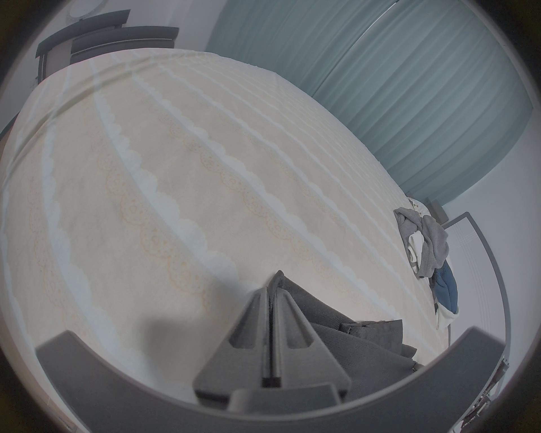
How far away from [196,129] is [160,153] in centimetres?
5.7

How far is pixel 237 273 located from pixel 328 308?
8.1 centimetres

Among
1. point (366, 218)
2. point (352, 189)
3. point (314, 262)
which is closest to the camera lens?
point (314, 262)

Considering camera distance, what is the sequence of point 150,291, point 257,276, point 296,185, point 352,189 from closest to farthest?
point 150,291 → point 257,276 → point 296,185 → point 352,189

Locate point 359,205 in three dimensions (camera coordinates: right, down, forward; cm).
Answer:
(16.9, -2.2, 24.7)

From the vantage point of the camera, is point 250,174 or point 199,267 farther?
point 250,174

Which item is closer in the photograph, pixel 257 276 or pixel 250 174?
pixel 257 276

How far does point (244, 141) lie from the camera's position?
170 millimetres

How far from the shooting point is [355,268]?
155mm

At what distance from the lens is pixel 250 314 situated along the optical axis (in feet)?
0.205

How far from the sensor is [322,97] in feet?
3.423

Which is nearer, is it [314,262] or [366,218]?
[314,262]

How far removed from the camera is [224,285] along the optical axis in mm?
85

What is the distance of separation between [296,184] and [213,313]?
6.04 inches

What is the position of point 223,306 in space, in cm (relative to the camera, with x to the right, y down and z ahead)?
(-2.8, 5.5, 7.8)

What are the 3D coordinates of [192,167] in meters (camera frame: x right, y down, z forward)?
(-0.067, -0.043, 0.115)

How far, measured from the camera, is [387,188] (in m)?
0.519

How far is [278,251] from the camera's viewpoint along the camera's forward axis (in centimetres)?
11.7

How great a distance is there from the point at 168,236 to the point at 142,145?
9.3 centimetres

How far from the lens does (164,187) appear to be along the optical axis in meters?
0.095

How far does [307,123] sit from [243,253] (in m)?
0.394

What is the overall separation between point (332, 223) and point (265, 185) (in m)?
0.095

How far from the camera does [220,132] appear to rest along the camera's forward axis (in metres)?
0.157
